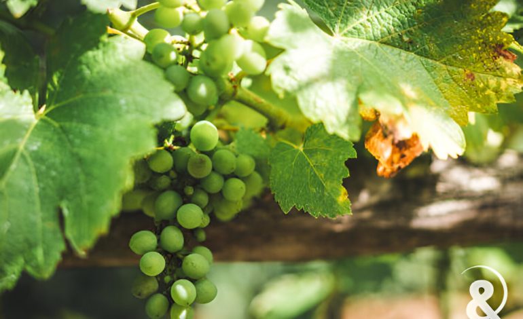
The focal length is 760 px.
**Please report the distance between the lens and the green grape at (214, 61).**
The distance from the camera to the green grape at (214, 61) is 309 mm.

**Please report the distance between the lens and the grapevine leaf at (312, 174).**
The distance from the camera to the grapevine leaf at (312, 174) is 355 mm.

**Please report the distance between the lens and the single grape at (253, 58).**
The distance from the camera to the single grape at (253, 58) is 314 mm.

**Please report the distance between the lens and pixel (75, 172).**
The distance from the camera to pixel (75, 172) is 287 mm.

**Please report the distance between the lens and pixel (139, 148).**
The distance from the camera to pixel (139, 148) is 286 mm.

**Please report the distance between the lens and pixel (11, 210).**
The distance from the camera to pixel (11, 210) is 289 mm.

